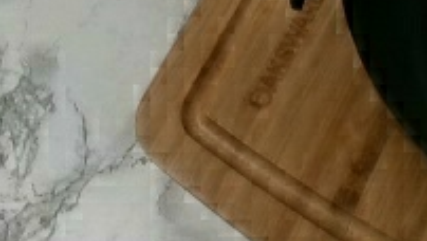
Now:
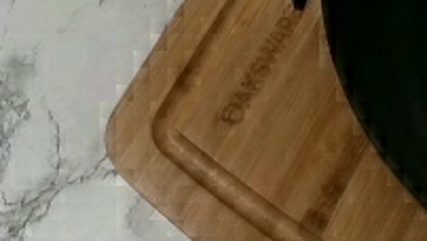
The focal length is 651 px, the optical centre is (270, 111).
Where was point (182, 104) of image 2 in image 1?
[210, 89]
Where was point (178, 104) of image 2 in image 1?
[205, 89]
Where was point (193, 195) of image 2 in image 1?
[225, 178]
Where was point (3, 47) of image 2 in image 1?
[24, 42]
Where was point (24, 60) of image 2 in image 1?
[46, 54]
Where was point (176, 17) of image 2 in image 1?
[196, 8]
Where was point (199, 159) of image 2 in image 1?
[229, 143]
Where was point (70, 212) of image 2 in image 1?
[101, 201]
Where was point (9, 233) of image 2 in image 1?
[41, 224]
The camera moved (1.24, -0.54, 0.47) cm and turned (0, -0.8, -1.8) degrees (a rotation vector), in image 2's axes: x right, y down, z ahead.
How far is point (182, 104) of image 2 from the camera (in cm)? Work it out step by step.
In image 1: (210, 89)
Lens distortion: small
Corrected for the turn = (210, 89) rotated by (0, 0.8, 1.8) degrees = (220, 87)
Disparity in x = 220 − 182 = 38 px
Pixels from centre = 220 − 270 = -50 px
Depth = (focal length × move right − pixels from centre × move ahead) / disparity = (651 × 1.24 − (-50) × 0.47) / 38 = (807.24 − (-23.5)) / 38 = 830.74 / 38 = 21.9 cm
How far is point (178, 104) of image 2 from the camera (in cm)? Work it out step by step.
In image 1: (205, 89)
Lens distortion: small
Corrected for the turn = (205, 89) rotated by (0, 0.8, 1.8) degrees = (215, 87)
Disparity in x = 215 − 178 = 37 px
Pixels from centre = 215 − 270 = -55 px
Depth = (focal length × move right − pixels from centre × move ahead) / disparity = (651 × 1.24 − (-55) × 0.47) / 37 = (807.24 − (-25.85)) / 37 = 833.09 / 37 = 22.5 cm
